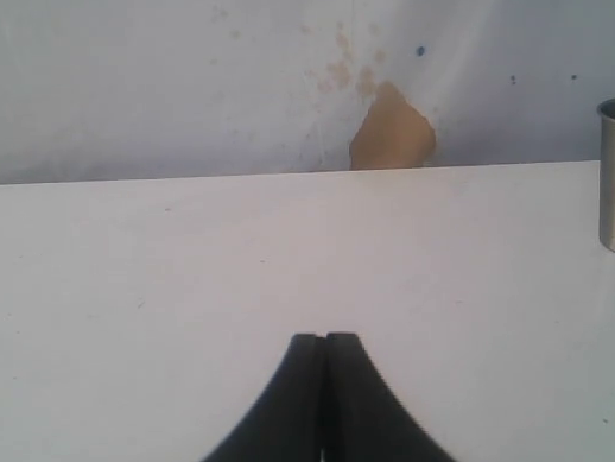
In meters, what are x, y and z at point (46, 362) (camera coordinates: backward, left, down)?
(-0.428, 0.186, 0.094)

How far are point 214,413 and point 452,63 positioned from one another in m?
0.512

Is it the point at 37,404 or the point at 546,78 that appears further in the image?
the point at 546,78

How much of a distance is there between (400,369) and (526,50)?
466 mm

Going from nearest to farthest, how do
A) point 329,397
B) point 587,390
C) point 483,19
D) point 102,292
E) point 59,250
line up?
point 329,397
point 587,390
point 102,292
point 59,250
point 483,19

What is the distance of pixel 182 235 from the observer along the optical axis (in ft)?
1.955

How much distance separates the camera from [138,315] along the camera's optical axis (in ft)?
1.553

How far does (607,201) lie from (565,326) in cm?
14.0

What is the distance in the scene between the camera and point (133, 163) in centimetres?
78.7

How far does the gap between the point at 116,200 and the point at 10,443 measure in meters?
0.372

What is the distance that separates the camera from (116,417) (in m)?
0.374

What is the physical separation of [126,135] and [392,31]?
366 millimetres

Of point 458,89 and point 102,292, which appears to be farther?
point 458,89

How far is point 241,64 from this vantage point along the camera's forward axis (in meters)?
0.715

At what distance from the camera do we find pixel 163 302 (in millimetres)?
486

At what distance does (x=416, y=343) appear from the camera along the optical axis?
0.415m

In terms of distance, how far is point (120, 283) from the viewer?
52.1 centimetres

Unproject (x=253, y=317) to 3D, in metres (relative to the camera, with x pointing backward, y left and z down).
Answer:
(-0.458, 0.042, 0.067)

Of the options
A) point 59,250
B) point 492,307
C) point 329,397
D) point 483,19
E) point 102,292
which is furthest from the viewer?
point 483,19

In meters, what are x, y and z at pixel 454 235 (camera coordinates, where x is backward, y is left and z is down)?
(-0.554, -0.139, 0.004)

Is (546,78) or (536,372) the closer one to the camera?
(536,372)

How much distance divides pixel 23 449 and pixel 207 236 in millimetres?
272

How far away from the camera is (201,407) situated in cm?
37.6
